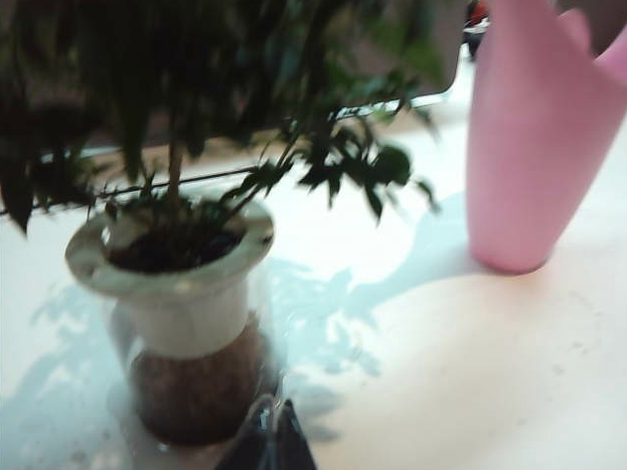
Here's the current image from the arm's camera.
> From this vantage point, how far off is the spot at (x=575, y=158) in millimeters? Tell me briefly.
Somewhere near 340 mm.
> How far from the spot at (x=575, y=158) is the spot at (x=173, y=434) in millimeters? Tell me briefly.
Somewhere around 347 mm.
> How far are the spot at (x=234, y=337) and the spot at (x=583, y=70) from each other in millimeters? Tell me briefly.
It's about 285 mm.
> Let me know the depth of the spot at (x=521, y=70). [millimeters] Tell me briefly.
About 306 mm.
